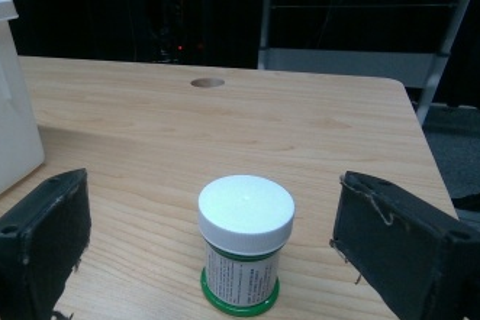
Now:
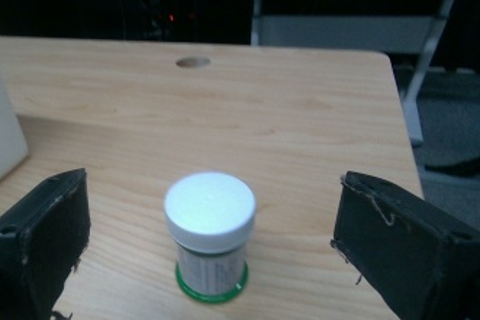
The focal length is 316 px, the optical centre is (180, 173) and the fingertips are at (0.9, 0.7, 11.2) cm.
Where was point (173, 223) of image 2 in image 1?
[208, 222]
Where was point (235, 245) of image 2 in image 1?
[275, 248]
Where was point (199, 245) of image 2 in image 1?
[236, 246]
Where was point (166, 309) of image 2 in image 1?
out of view
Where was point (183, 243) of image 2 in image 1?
[218, 245]
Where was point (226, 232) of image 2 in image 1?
[266, 233]
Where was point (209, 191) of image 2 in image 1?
[246, 192]
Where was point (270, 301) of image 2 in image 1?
[305, 316]
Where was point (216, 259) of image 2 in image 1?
[252, 264]
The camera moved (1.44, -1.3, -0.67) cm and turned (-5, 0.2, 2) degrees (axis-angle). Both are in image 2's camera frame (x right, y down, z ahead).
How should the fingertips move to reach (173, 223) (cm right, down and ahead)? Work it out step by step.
Match in image 1: (208, 222)
Lens distortion: small
With the camera's turn undone = (208, 222) rotated by (5, -0.2, -2) degrees = (208, 193)
Parallax in x = 208 - 173 = 35 px
Pixels from centre = 208 - 180 = 28 px
Depth = (focal length × move right - pixels from centre × move ahead) / parallax = (316 × 1.44 - 28 × (-0.67)) / 35 = (455.04 - (-18.76)) / 35 = 473.8 / 35 = 13.5 cm
Right of the camera = (x - centre x) × depth / focal length = (173 - 180) × 13.5 / 316 = -0.3 cm
Down from the camera = (y - centre y) × depth / focal length = (223 - 173) × 13.5 / 316 = 2.1 cm
Offset = (right, down, depth) - fingertips = (-0.3, 2.1, 13.5) - (0.9, 0.7, 11.2) = (-1.2, 1.4, 2.3) cm
Between the fingers? no
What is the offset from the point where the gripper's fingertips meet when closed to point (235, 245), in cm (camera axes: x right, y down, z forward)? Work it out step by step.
Match in image 1: (275, 248)
Lens distortion: small
With the camera's turn undone = (275, 248) rotated by (5, -0.2, -2) degrees = (274, 216)
Parallax in x = 274 - 235 = 39 px
Pixels from centre = 274 - 180 = 94 px
Depth = (focal length × move right - pixels from centre × move ahead) / parallax = (316 × 1.44 - 94 × (-0.67)) / 39 = (455.04 - (-62.98)) / 39 = 518.02 / 39 = 13.3 cm
Right of the camera = (x - centre x) × depth / focal length = (235 - 180) × 13.3 / 316 = 2.3 cm
Down from the camera = (y - centre y) × depth / focal length = (245 - 173) × 13.3 / 316 = 3.0 cm
Offset = (right, down, depth) - fingertips = (2.3, 3.0, 13.3) - (0.9, 0.7, 11.2) = (1.4, 2.3, 2.1) cm
Between the fingers? no
